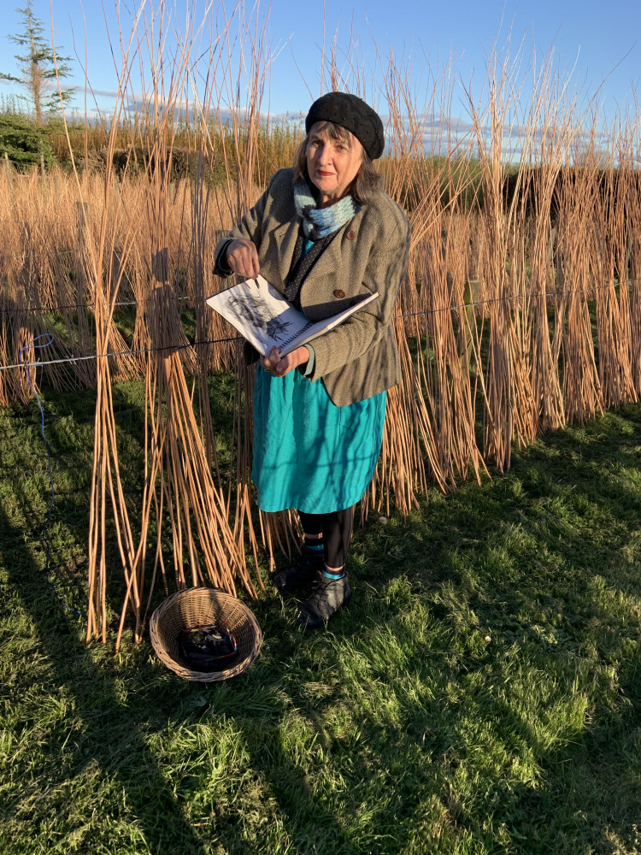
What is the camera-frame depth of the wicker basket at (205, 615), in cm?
173.0
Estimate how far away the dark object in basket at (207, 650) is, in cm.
172.4
